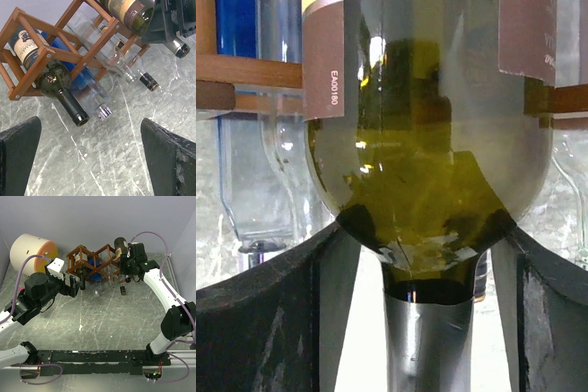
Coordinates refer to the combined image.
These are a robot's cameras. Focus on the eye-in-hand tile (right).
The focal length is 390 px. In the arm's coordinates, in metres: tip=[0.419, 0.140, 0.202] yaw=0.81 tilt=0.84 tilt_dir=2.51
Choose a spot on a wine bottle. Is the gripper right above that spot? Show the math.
Wine bottle: at (431, 143)
Going straight down, the gripper lands at: (425, 225)
Offset right in the picture ≈ 0.012 m
Offset up in the picture ≈ 0.029 m
Picture right, in the arm's axes = (cos(yaw), sin(yaw)) = (cos(0.81), sin(0.81)) = (0.689, 0.724)
Picture up, in the arm's axes = (-sin(yaw), cos(yaw)) = (-0.724, 0.689)
Move = offset right × picture right + offset up × picture up = 0.012 × (0.689, 0.724) + 0.029 × (-0.724, 0.689) = (-0.013, 0.029) m
New position = tip + move = (0.419, 0.140) + (-0.013, 0.029) = (0.406, 0.169) m
Length of the move = √((-0.013)² + 0.029²) = 0.032 m
Lined up (within 0.02 m)? 0.032 ≥ 0.02, so no
